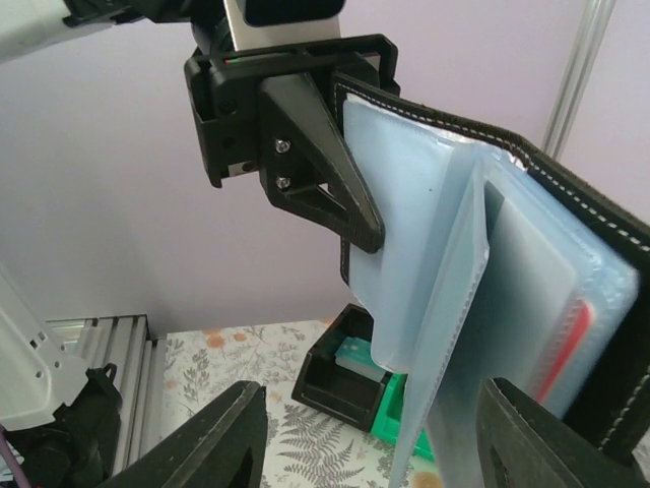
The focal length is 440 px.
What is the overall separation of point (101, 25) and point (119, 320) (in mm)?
584

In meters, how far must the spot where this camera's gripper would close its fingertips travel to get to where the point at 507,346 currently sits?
0.04

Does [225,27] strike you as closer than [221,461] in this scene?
No

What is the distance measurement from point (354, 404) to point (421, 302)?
481 mm

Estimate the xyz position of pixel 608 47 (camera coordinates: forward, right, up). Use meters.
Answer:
(0.672, 0.467, 0.324)

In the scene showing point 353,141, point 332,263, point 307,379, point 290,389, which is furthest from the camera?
point 332,263

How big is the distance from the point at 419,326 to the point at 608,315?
0.08 metres

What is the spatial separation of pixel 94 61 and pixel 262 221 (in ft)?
1.02

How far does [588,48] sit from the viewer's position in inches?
27.35

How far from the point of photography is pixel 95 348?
70.0cm

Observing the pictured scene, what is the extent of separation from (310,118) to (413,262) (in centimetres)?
7.4

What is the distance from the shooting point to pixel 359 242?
0.580 feet

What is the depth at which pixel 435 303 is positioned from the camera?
0.14 meters

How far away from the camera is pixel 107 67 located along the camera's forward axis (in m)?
0.58

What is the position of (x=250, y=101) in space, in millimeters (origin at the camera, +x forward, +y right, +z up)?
(189, -31, 61)

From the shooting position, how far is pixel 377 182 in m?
0.16

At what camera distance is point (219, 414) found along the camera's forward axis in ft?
0.25

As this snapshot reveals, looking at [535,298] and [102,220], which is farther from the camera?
[102,220]

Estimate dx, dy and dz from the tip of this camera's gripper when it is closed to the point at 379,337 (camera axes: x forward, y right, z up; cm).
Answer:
(7.9, 1.1, -0.2)

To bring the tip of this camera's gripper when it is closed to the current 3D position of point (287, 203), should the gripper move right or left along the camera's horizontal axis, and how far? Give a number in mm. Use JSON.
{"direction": "left", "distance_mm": 28}

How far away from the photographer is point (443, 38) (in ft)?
2.15

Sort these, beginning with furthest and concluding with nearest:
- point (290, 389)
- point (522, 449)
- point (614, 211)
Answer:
1. point (290, 389)
2. point (614, 211)
3. point (522, 449)

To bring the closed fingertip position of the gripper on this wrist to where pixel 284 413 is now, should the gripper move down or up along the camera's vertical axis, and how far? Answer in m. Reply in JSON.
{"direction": "down", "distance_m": 0.203}

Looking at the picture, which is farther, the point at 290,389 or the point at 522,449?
the point at 290,389

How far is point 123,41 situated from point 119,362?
44.6 cm

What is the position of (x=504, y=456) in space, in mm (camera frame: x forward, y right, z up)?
(78, 34, -40)

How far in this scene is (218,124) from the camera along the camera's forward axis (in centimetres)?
19.7
